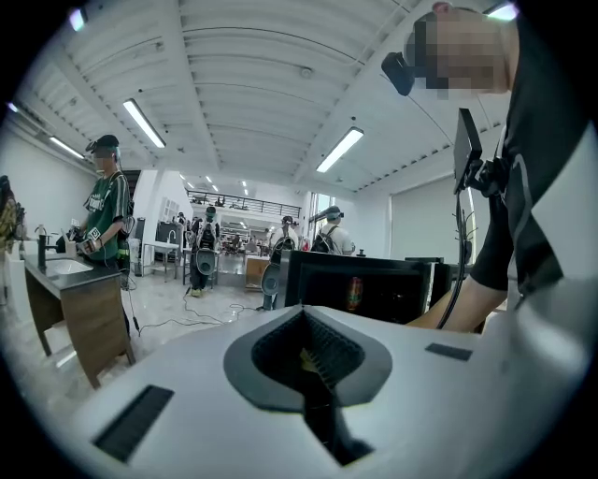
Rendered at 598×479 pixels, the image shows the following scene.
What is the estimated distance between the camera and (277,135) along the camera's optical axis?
197.6cm

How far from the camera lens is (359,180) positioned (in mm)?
3083

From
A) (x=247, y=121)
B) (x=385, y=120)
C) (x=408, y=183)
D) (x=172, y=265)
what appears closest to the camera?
(x=385, y=120)

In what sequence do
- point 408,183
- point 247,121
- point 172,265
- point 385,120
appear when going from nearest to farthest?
point 385,120, point 247,121, point 408,183, point 172,265

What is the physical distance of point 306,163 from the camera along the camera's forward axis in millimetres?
2497

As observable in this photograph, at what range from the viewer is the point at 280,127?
5.932ft

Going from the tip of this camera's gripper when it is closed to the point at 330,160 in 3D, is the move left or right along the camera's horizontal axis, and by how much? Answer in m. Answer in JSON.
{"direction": "right", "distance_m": 0.477}

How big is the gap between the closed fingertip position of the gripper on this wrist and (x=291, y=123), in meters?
2.352

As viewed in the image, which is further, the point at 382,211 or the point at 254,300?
the point at 382,211

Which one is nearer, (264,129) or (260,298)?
(264,129)

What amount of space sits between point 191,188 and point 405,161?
690.7 centimetres

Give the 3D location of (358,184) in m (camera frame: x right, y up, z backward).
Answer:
(1.504, 1.362, -3.299)

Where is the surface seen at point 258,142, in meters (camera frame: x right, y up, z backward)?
(-0.729, 1.703, -2.170)

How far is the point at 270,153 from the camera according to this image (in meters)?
2.490

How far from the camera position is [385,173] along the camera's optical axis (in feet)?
8.447

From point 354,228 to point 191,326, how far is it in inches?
156.08

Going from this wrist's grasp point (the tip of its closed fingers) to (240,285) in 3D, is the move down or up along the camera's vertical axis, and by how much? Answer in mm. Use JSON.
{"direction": "down", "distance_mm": 1015}

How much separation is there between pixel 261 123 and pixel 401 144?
7.229 feet

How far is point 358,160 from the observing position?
2372 millimetres

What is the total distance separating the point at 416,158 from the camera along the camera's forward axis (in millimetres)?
1871

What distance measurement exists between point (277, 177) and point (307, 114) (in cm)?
182.2

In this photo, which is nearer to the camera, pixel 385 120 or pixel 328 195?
pixel 385 120

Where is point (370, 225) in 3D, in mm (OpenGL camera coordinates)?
(1746, 301, -3223)

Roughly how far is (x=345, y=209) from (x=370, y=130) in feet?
8.747

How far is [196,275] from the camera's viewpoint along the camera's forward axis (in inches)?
83.43

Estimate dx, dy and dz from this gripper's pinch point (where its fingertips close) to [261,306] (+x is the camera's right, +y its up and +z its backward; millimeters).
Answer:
(-627, -1056, -1998)

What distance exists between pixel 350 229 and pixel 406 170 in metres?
2.099
